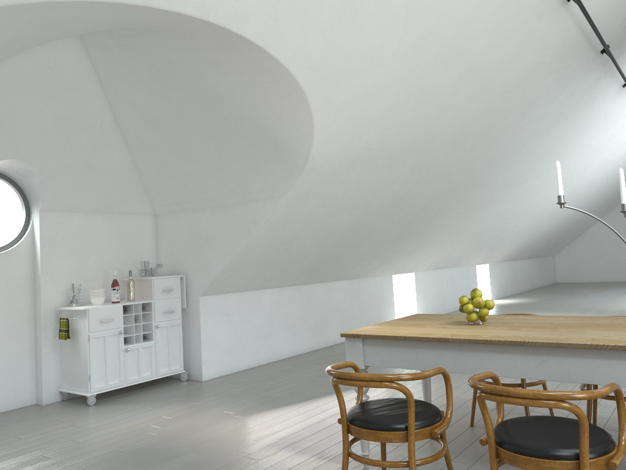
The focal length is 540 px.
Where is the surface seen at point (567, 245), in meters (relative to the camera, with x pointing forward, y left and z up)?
(18.30, -8.58, -0.91)

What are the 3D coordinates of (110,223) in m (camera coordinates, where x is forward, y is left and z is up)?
(5.96, 2.22, -0.05)

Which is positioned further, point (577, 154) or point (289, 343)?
point (577, 154)

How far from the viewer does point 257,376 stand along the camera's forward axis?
19.6ft

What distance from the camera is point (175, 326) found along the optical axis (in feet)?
19.4

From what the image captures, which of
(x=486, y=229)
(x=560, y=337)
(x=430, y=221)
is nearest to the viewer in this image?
(x=560, y=337)

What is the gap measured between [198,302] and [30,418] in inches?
74.7

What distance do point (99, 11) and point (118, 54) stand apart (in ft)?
4.79

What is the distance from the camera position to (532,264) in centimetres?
1642

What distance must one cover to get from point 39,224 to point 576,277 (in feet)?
56.7

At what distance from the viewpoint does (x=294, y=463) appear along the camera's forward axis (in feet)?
10.9

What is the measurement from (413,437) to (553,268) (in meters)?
17.8

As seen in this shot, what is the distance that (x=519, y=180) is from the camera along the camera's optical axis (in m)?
9.19

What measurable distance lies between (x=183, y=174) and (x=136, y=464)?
294 cm

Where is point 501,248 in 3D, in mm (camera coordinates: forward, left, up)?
(12806, -4457, -709)

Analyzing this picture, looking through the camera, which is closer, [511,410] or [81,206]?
[511,410]

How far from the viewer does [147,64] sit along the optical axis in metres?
4.29

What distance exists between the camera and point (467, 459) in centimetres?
323

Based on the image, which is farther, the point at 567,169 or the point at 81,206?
the point at 567,169

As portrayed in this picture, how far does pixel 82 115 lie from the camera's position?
4875mm

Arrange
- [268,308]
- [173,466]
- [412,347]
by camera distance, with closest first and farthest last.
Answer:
[412,347], [173,466], [268,308]

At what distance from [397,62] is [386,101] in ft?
1.49

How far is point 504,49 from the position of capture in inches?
210
